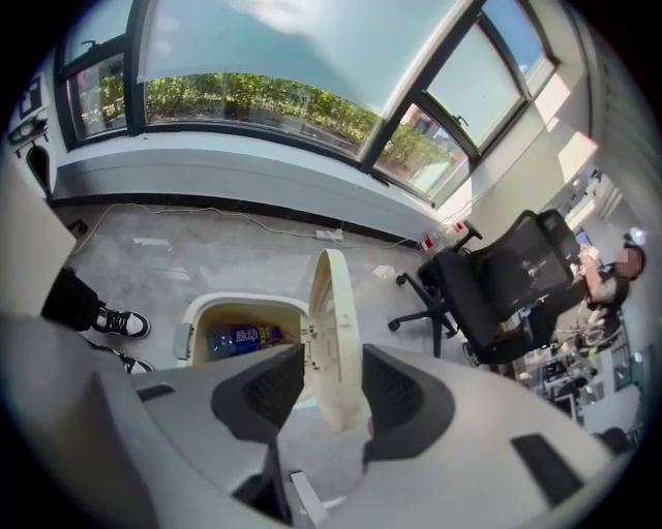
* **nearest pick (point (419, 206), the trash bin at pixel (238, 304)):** trash bin at pixel (238, 304)
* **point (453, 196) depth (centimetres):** 116.2
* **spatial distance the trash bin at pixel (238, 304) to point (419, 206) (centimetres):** 137.9
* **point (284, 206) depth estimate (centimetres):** 89.5
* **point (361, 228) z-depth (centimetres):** 114.9
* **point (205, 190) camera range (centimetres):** 69.0
